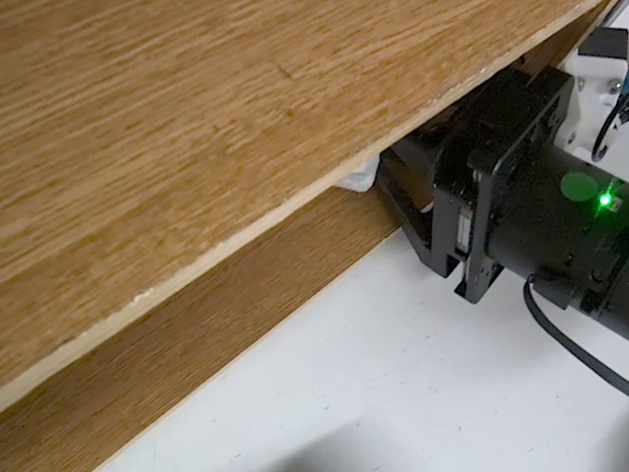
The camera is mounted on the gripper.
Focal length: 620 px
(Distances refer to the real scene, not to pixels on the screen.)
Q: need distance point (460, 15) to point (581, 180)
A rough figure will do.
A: That's roughly 10 cm.
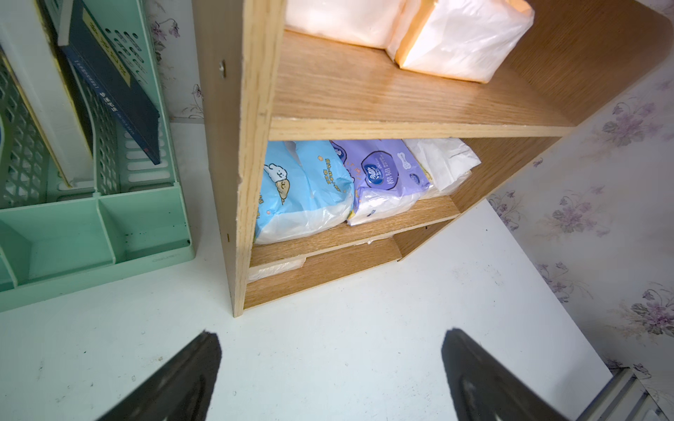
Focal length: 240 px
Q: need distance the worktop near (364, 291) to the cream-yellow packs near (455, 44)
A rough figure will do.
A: That's roughly 36 cm.
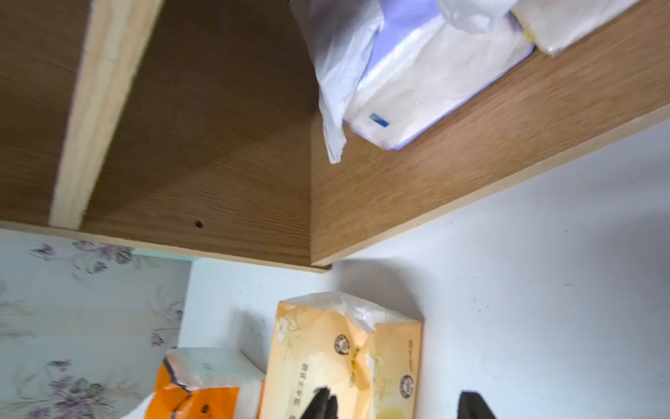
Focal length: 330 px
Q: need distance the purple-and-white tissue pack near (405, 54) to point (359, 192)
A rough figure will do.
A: That's roughly 10 cm.
